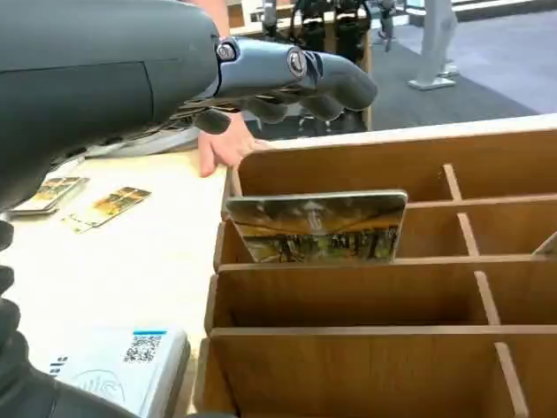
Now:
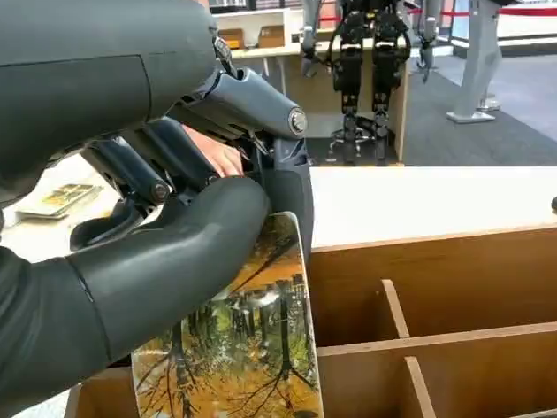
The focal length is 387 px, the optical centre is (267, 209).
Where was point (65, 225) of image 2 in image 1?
[58, 219]
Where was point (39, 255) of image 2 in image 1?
[40, 249]
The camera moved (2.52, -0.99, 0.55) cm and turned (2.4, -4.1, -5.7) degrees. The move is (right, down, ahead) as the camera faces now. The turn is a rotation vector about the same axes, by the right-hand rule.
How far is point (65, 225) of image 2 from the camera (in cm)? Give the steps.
In image 1: (58, 219)
Lens distortion: small
Corrected for the turn = (58, 219) rotated by (-2.4, 4.1, 5.7) degrees = (92, 216)
Shift in x = 92 - 65 = 27 px
Pixels from centre = 92 - 267 = -175 px
Depth = (focal length · move right - pixels from centre · move ahead) / shift = (387 · 2.52 - (-175) · 0.55) / 27 = (975.24 - (-96.25)) / 27 = 1071.49 / 27 = 39.7 cm
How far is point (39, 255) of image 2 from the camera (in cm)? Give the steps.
In image 1: (40, 249)
Lens distortion: small
Corrected for the turn = (40, 249) rotated by (-2.4, 4.1, 5.7) degrees = (71, 243)
Shift in x = 71 - 39 = 32 px
Pixels from centre = 71 - 267 = -196 px
Depth = (focal length · move right - pixels from centre · move ahead) / shift = (387 · 2.52 - (-196) · 0.55) / 32 = (975.24 - (-107.8)) / 32 = 1083.04 / 32 = 33.8 cm
